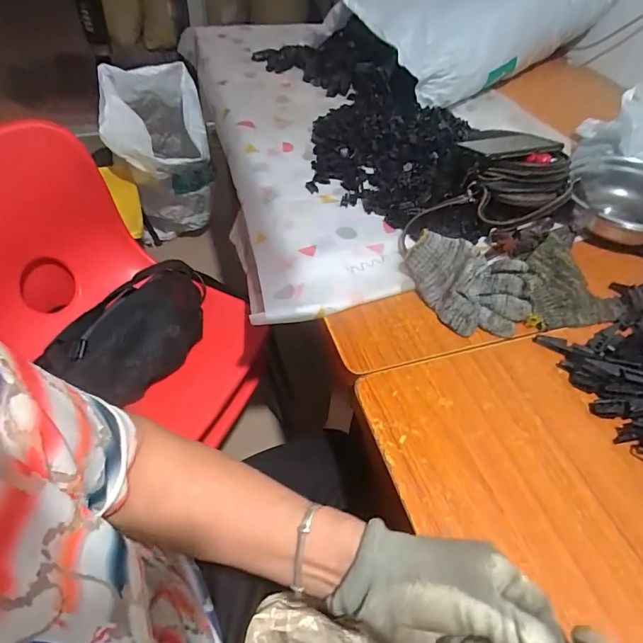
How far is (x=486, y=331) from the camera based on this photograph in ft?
1.774

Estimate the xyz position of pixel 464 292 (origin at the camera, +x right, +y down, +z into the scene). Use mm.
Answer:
(173, -36, 537)

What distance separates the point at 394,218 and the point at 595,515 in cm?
44.9

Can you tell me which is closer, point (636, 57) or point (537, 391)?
point (537, 391)

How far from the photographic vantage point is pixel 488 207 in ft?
2.163

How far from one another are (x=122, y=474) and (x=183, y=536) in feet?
0.208

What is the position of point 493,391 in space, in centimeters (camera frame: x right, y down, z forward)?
(19.1, 7.7, 49.1)

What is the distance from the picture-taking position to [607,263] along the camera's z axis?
673mm

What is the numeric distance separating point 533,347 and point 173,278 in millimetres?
544

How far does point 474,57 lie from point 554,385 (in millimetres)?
757

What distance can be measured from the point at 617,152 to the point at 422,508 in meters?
0.716

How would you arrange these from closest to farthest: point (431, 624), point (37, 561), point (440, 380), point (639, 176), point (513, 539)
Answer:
point (37, 561), point (431, 624), point (513, 539), point (440, 380), point (639, 176)

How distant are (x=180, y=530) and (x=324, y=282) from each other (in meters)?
0.341

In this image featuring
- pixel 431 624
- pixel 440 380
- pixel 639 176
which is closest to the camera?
pixel 431 624

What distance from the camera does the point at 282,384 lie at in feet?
3.051

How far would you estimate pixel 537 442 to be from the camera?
45.5cm

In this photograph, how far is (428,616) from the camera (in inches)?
10.66

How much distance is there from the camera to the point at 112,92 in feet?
3.433

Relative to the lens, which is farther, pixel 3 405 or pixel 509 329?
pixel 509 329

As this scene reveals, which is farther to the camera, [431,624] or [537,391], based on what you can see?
[537,391]

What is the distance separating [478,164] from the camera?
0.659m

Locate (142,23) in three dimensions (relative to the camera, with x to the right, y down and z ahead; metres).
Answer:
(-0.930, -1.552, 2.300)

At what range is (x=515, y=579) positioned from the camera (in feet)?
0.980
